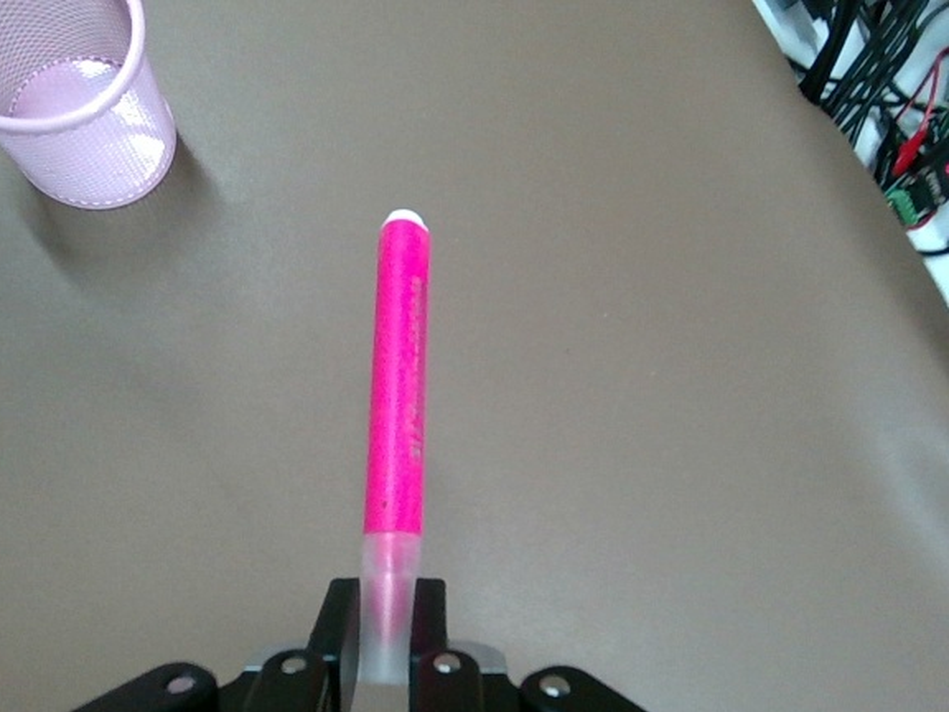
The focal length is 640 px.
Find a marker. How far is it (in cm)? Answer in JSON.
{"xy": [394, 498], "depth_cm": 15.4}
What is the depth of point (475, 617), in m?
0.365
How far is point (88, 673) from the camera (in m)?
0.322
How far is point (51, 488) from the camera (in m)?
0.324
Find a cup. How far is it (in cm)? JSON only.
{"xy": [53, 74], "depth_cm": 32.5}
